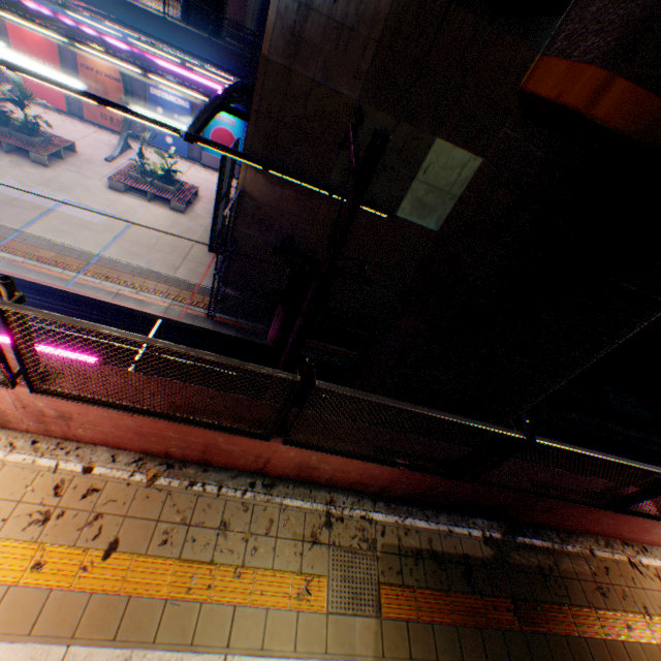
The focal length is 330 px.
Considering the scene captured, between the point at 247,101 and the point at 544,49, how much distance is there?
16953 mm

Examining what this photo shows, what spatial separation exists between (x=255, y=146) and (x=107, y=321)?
9028 millimetres

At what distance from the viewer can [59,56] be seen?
769 inches

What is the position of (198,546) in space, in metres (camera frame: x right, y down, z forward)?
(-1.49, 2.45, 3.74)

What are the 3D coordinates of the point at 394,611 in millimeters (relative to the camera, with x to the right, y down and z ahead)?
(763, 3383, 3973)

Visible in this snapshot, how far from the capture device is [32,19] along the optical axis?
12148mm

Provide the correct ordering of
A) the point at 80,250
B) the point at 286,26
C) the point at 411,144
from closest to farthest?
the point at 286,26 → the point at 411,144 → the point at 80,250

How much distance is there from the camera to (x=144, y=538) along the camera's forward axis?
362 centimetres

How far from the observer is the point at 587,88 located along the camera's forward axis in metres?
2.94

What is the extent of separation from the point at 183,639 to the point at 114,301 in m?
12.8

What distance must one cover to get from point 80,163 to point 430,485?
23.8 m

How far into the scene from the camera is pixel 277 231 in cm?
1409

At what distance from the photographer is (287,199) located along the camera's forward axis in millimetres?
13133

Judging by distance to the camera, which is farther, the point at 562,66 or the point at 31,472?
the point at 31,472

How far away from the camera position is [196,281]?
607 inches

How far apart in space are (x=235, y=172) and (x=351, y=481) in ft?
80.3

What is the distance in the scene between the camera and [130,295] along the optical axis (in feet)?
44.3

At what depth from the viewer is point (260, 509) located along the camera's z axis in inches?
166

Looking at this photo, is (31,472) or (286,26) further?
(286,26)

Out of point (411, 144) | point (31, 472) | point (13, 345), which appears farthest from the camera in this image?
point (411, 144)

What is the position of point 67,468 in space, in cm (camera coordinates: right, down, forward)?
(-302, 159, 380)

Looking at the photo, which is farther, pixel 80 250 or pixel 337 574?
pixel 80 250

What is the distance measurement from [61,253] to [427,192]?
15097mm
